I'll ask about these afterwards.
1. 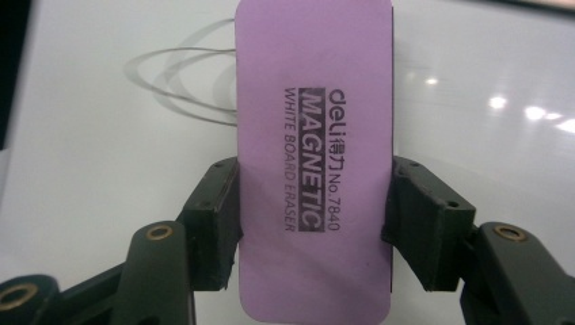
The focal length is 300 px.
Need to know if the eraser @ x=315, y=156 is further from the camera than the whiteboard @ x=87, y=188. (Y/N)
N
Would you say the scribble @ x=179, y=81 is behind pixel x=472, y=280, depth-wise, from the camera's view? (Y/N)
Y
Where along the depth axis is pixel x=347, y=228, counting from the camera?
0.09 metres
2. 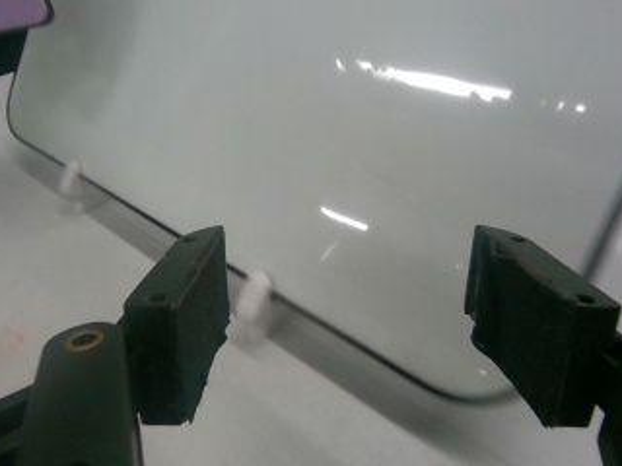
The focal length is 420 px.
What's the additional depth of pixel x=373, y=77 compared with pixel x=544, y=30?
0.03 metres
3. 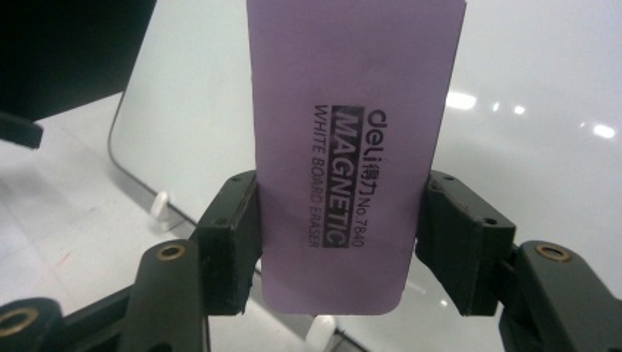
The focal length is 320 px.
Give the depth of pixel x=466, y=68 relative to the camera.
0.16 metres
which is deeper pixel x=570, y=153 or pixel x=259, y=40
Pixel x=570, y=153
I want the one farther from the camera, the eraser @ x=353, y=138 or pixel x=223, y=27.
Pixel x=223, y=27
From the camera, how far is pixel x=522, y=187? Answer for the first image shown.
0.12 metres
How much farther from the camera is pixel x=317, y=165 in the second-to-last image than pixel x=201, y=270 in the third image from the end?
0.11 metres
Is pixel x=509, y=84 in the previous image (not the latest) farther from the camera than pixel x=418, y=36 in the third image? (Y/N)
Y
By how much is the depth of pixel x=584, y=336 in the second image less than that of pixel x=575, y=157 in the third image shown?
0.07 metres
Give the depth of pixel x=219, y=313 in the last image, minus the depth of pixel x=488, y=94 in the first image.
-0.04 metres
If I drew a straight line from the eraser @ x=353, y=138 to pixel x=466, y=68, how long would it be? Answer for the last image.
0.11 metres
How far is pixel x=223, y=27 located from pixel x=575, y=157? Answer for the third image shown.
0.25 metres
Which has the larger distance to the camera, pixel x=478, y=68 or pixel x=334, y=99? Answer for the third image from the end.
Pixel x=478, y=68
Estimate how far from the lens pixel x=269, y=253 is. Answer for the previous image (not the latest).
0.19 metres
